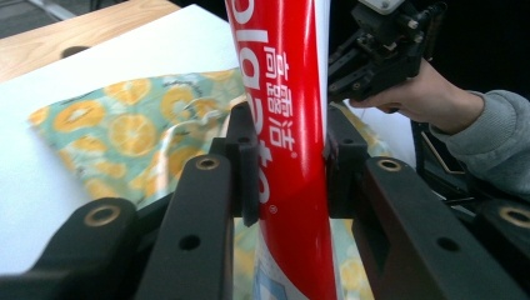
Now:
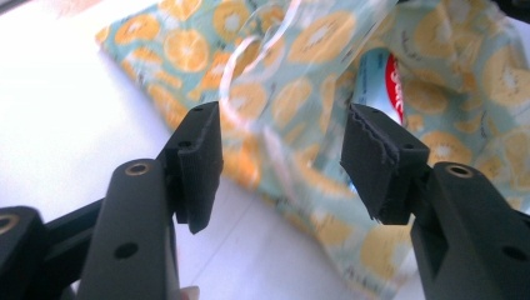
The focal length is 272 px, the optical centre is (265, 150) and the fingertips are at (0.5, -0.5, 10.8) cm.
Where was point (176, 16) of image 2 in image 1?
[124, 102]
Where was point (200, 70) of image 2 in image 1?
[146, 154]
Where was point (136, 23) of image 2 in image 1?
[81, 109]
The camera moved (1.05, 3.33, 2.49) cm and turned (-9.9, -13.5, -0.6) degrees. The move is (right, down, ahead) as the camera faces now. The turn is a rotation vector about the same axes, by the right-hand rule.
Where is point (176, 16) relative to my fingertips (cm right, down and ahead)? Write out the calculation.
In image 1: (124, 102)
Lens distortion: small
With the camera's turn undone = (124, 102) rotated by (9.9, 13.5, 0.6) degrees = (194, 57)
Shift in y = 57 - 16 = 41 px
Pixels from centre = 57 - 150 = -93 px
Depth = (focal length × move down - pixels from centre × move ahead) / shift = (272 × 3.33 - (-93) × 2.49) / 41 = (905.76 - (-231.57)) / 41 = 1137.33 / 41 = 27.7 cm
Right of the camera = (x - centre x) × depth / focal length = (176 - 265) × 27.7 / 272 = -9.1 cm
Down from the camera = (y - centre y) × depth / focal length = (16 - 150) × 27.7 / 272 = -13.6 cm
From the fingertips = (right, down, depth) - fingertips = (-9.1, -13.6, 27.7) - (0.5, -0.5, 10.8) = (-9.6, -13.1, 16.9) cm
Between the fingers? no
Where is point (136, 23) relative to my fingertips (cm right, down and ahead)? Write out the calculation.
In image 1: (81, 109)
Lens distortion: small
With the camera's turn undone = (81, 109) rotated by (9.9, 13.5, 0.6) degrees = (159, 65)
Shift in y = 65 - 23 = 42 px
Pixels from centre = 65 - 150 = -85 px
Depth = (focal length × move down - pixels from centre × move ahead) / shift = (272 × 3.33 - (-85) × 2.49) / 42 = (905.76 - (-211.65)) / 42 = 1117.41 / 42 = 26.6 cm
Right of the camera = (x - centre x) × depth / focal length = (136 - 265) × 26.6 / 272 = -12.6 cm
Down from the camera = (y - centre y) × depth / focal length = (23 - 150) × 26.6 / 272 = -12.4 cm
From the fingertips = (right, down, depth) - fingertips = (-12.6, -12.4, 26.6) - (0.5, -0.5, 10.8) = (-13.1, -11.9, 15.8) cm
Between the fingers? no
